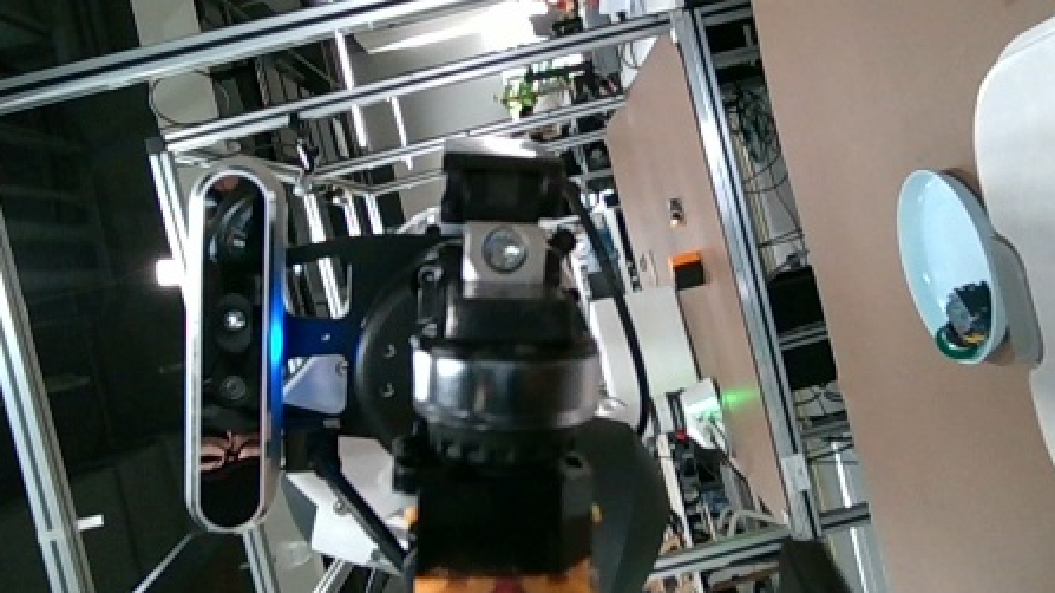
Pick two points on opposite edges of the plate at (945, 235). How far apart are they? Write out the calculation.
Actual span ≈ 17.9 cm
Edge pixels: (935, 173), (965, 362)
Apparent span = sqrt((965 - 935)^2 + (362 - 173)^2) = 191 px
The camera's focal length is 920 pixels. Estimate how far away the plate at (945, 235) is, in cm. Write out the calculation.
Distance = focal length * actual span / apparent span = 920 * 17.9 / 191 = 86.2 cm
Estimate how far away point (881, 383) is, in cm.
117.0
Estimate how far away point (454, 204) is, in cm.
19.5
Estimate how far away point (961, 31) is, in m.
0.760
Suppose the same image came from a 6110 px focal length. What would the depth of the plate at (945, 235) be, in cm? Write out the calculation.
Distance = focal length * actual span / apparent span = 6110 * 17.9 / 191 = 572.6 cm
